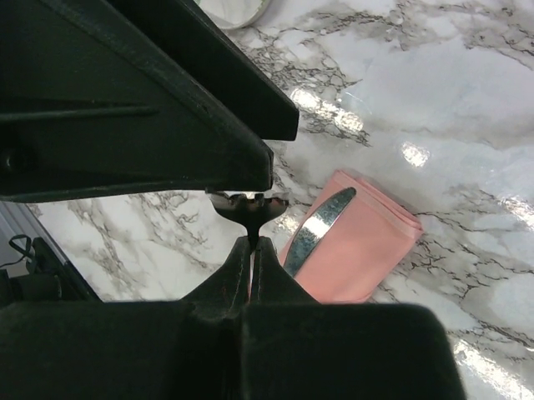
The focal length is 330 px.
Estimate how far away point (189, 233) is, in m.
0.39
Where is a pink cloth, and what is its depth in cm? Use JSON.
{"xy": [375, 232], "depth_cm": 26.6}
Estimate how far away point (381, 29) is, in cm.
27.4
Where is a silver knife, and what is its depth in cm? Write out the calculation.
Pixel: (319, 222)
Endpoints: (306, 219), (325, 233)
Size in pixels = sqrt((325 - 306)^2 + (233 - 219)^2) = 24 px
Actual size ≈ 2.1 cm
Distance = focal length * actual size / size in pixels = 330 * 2.1 / 24 = 28.9 cm
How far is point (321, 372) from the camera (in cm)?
3.0
